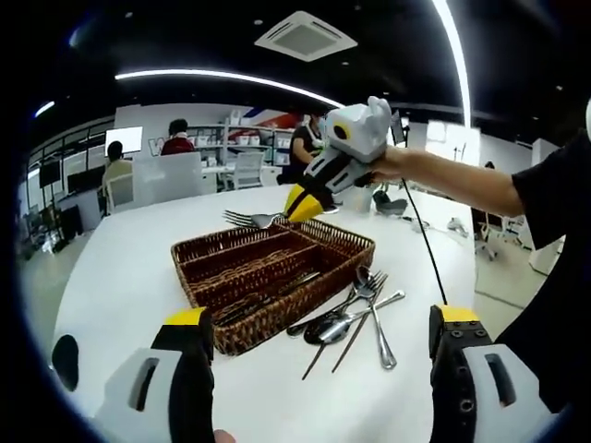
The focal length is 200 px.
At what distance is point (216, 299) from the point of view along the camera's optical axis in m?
0.24

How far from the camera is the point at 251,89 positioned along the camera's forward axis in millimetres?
3226

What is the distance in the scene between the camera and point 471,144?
3065 mm

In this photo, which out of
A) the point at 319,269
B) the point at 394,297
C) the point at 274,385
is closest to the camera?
the point at 274,385

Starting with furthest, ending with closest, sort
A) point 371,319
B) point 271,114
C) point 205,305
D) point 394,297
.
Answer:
1. point 271,114
2. point 394,297
3. point 371,319
4. point 205,305

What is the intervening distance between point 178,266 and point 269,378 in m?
0.21

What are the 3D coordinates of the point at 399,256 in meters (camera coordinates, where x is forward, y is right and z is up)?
(0.455, 0.218, -0.074)

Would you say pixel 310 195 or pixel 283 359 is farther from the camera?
pixel 310 195

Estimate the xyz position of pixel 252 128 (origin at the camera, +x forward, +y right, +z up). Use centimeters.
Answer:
(367.4, -129.9, 210.8)

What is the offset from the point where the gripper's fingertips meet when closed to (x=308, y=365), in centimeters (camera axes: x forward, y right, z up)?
(6.0, -0.2, -11.1)

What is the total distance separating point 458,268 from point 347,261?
336 mm

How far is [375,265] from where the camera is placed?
0.41m

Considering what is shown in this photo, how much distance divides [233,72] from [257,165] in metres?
1.93

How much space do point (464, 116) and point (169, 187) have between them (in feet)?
17.30

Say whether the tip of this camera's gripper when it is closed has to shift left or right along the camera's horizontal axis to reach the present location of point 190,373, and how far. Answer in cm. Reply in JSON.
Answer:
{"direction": "left", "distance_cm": 4.5}

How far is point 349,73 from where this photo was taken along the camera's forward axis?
260.1cm

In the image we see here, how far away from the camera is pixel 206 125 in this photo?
3.15 metres

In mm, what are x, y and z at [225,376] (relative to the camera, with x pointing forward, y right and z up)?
(153, -97, -166)

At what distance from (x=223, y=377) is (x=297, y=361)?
0.09m

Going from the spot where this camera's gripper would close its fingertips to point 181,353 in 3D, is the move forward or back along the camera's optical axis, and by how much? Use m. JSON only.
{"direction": "back", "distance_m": 0.070}

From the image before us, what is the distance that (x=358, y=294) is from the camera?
0.30m

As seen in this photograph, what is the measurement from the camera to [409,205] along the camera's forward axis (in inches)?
41.12

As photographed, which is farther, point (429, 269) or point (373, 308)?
point (429, 269)

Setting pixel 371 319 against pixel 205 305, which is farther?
pixel 371 319

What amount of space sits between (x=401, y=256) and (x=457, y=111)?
448.1 cm

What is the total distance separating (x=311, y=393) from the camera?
0.487 ft

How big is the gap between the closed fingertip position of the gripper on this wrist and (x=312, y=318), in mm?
153
